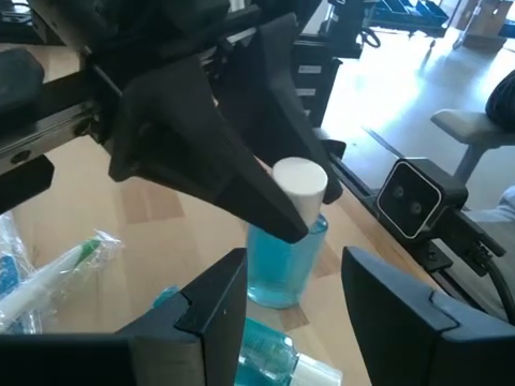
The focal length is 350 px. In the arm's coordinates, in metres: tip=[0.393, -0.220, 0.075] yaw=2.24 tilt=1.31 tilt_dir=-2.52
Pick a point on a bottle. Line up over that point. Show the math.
Bottle: at (287, 252)
Where the gripper would land: (268, 361)
Gap right in the image ≈ 0.004 m
Gap up in the image ≈ 0.036 m
Image right, in the arm's axes = (cos(yaw), sin(yaw)) = (cos(2.24), sin(2.24)) = (-0.620, 0.784)
Image up, in the arm's axes = (-sin(yaw), cos(yaw)) = (-0.784, -0.620)
Move = gap right × image right + gap up × image up = 0.004 × (-0.620, 0.784) + 0.036 × (-0.784, -0.620) = (-0.031, -0.019) m
Goal = tip + move = (0.393, -0.220) + (-0.031, -0.019) = (0.362, -0.239) m
Distance to move = √((-0.031)² + (-0.019)²) = 0.036 m
Lined up to begin with (within 0.02 m)? 0.036 ≥ 0.02, so no
